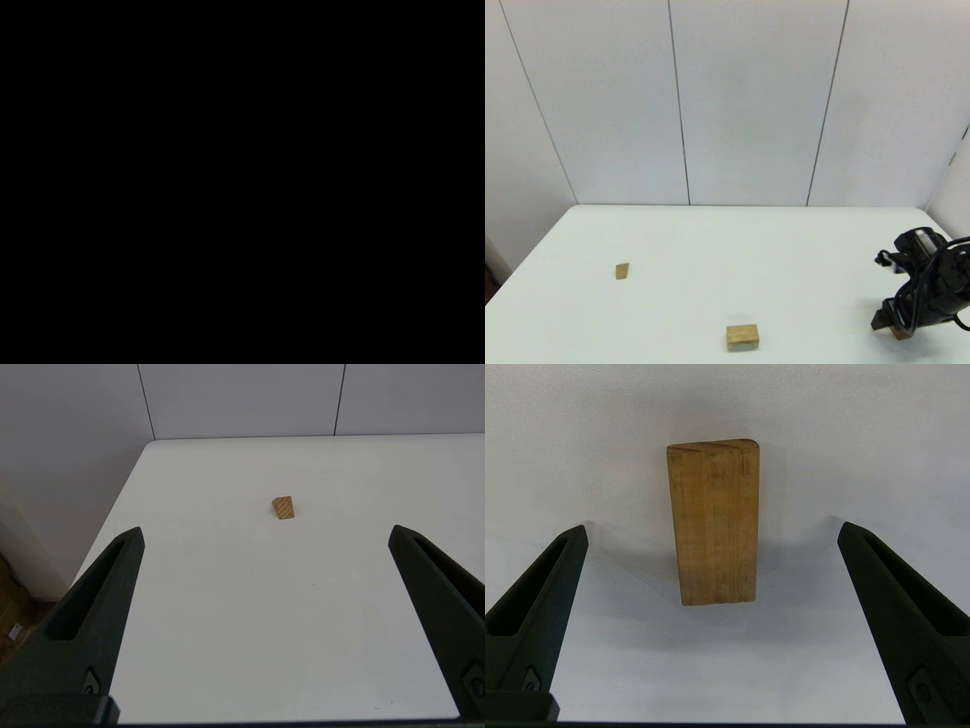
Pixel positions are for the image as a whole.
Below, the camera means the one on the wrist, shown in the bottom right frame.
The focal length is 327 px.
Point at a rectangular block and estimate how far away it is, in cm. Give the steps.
Location: (713, 521)
Opposite edges: (673, 525), (758, 519)
Apparent size = √((758 - 673)² + (525 - 519)²) = 85 px
Actual size ≈ 3.5 cm
Depth = focal length × actual size / apparent size = 327 × 3.5 / 85 = 13.5 cm
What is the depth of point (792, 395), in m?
0.140
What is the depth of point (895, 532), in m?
0.167
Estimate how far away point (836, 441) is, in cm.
14.9
